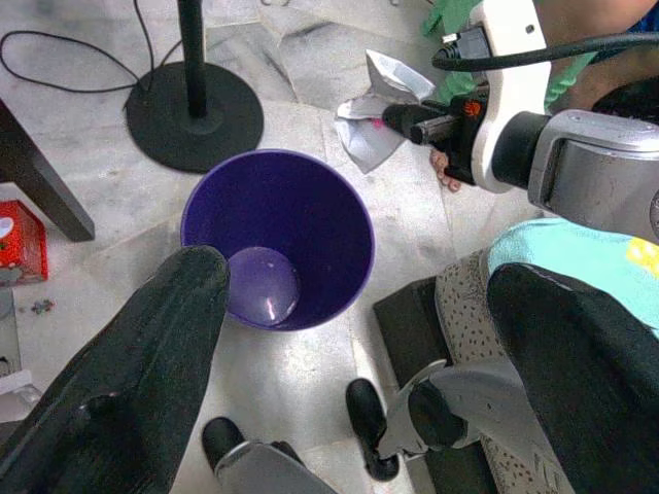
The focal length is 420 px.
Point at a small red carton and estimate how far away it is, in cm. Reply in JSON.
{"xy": [24, 262], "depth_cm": 66.9}
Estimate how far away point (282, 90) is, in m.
1.007
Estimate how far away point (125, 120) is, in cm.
87.4
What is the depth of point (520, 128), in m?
0.251
